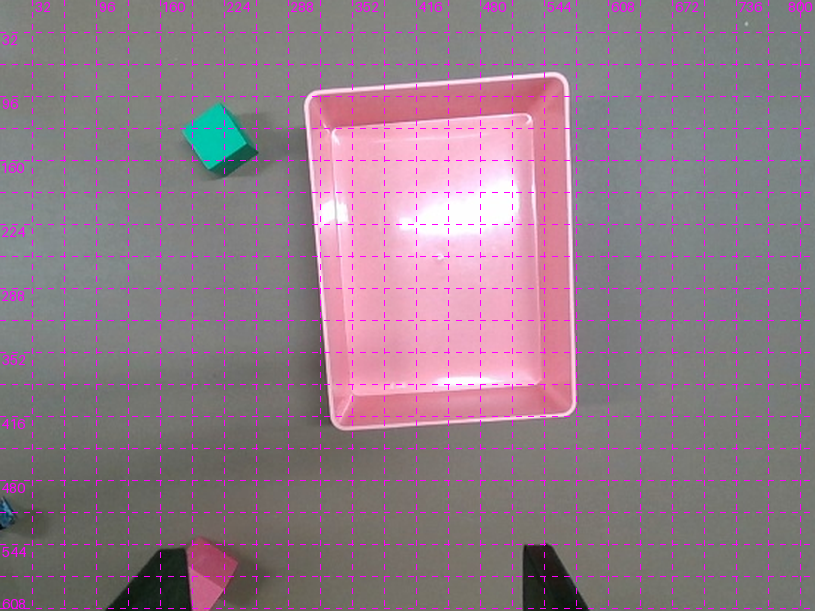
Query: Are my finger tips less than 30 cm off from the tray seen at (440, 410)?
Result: nope
